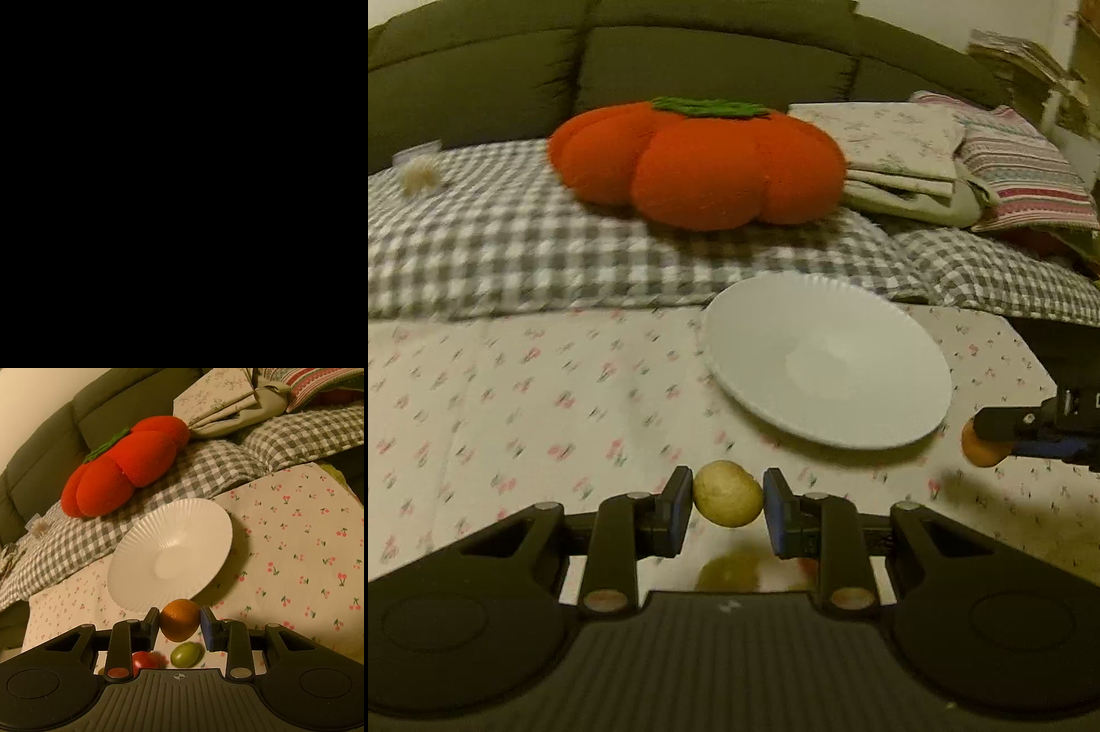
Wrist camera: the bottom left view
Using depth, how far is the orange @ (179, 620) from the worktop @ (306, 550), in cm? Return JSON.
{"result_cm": 19.9}
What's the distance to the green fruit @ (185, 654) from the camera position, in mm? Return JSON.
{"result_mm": 208}
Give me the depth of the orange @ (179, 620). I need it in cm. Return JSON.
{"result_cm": 12.9}
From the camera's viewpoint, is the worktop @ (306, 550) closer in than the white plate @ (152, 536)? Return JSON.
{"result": true}
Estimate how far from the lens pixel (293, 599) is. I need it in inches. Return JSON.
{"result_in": 8.2}
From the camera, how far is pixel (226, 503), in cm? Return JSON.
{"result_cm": 34.6}
